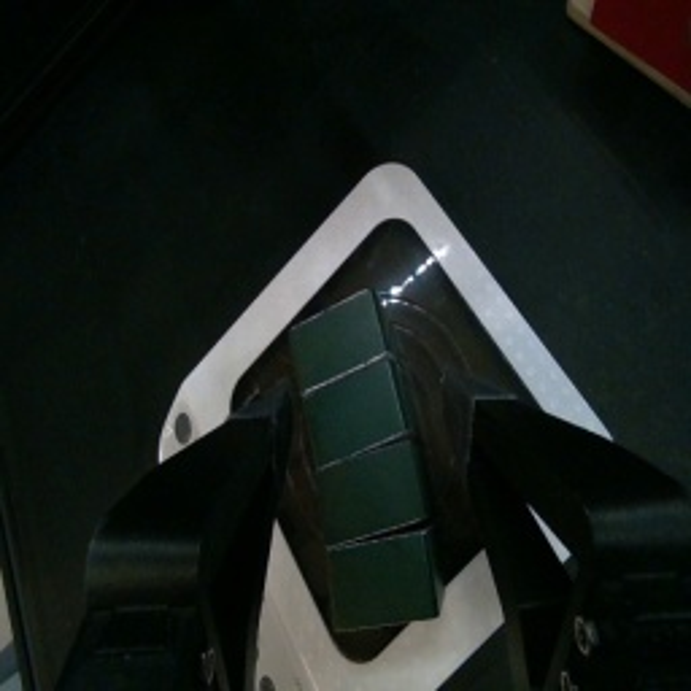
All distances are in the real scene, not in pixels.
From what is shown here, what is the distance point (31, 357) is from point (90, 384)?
6.2 centimetres

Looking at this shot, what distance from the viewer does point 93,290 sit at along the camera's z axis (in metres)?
0.30

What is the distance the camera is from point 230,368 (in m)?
0.22

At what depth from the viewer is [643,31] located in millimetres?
213

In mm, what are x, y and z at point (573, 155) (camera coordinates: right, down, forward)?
(122, -76, 228)

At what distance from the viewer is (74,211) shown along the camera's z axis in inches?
12.94

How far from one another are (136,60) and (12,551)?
0.29 meters

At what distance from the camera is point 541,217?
0.23 m

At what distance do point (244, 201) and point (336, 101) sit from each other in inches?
3.09

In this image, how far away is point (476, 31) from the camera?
0.857 feet

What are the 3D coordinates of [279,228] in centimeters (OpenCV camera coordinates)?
(-4.4, -5.5, 27.1)

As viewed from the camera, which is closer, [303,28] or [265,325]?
[265,325]

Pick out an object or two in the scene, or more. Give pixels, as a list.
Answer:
- green sushi roll [360,460]

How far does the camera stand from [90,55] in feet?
1.20

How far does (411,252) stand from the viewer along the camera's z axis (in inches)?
8.42

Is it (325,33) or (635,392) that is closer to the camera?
(635,392)

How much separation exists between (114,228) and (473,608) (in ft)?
0.99
